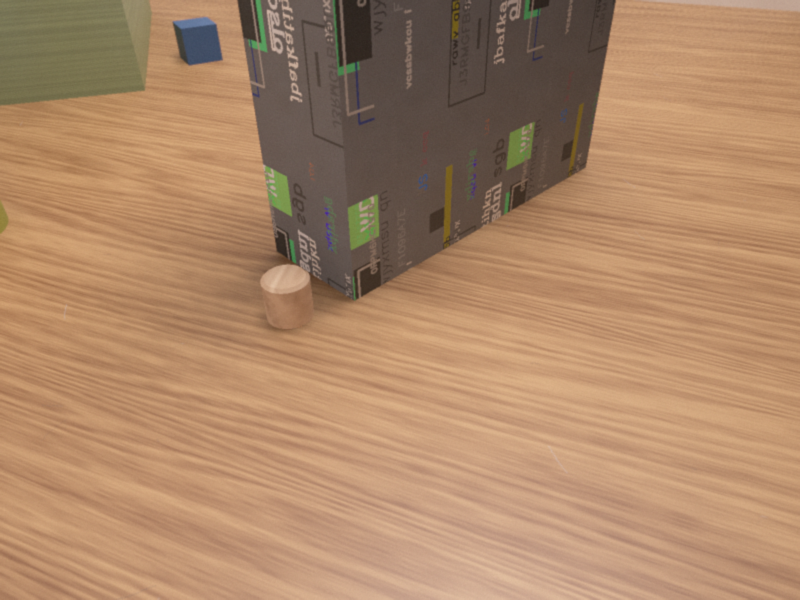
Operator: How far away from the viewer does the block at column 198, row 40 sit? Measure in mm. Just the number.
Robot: 570
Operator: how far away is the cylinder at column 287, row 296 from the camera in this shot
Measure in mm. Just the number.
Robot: 257
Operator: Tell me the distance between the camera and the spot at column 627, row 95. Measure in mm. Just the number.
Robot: 498
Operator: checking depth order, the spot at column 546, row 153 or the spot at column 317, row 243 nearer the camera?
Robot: spot at column 317, row 243
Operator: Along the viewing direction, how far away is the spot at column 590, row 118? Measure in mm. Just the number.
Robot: 369
